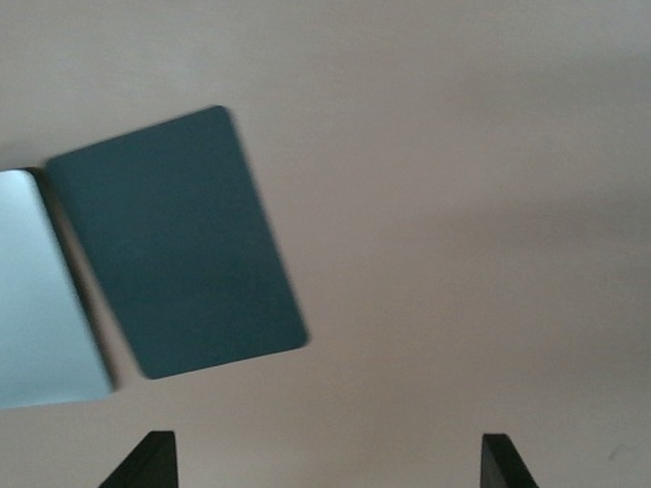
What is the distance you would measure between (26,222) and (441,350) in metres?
0.356

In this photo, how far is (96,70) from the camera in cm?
39.8

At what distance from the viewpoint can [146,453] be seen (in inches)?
5.34

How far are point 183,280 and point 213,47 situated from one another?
18.5 centimetres

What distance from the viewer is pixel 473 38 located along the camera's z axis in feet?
1.176

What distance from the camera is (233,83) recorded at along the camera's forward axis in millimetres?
389

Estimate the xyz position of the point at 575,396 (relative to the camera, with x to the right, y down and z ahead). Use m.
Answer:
(0.219, 0.134, 0.434)

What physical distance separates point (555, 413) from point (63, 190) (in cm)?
45.8

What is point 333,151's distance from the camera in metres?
0.395

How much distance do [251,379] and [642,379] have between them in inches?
13.44

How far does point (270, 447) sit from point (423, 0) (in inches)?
15.79

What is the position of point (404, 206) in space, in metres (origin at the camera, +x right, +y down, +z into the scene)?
(0.062, -0.029, 0.401)

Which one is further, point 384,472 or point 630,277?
point 384,472

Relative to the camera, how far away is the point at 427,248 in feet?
1.342

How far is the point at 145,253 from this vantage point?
0.439 m

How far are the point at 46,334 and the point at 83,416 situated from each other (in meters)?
0.094

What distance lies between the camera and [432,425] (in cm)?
46.1

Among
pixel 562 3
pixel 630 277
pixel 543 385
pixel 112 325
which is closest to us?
pixel 562 3

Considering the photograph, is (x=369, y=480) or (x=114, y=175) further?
(x=369, y=480)

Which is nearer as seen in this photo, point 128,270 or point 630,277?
point 630,277

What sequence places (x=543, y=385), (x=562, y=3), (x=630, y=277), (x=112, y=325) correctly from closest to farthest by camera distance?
(x=562, y=3) < (x=630, y=277) < (x=543, y=385) < (x=112, y=325)

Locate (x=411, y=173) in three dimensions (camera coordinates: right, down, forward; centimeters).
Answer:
(6.5, -5.4, 39.2)

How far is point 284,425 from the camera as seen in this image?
1.571ft
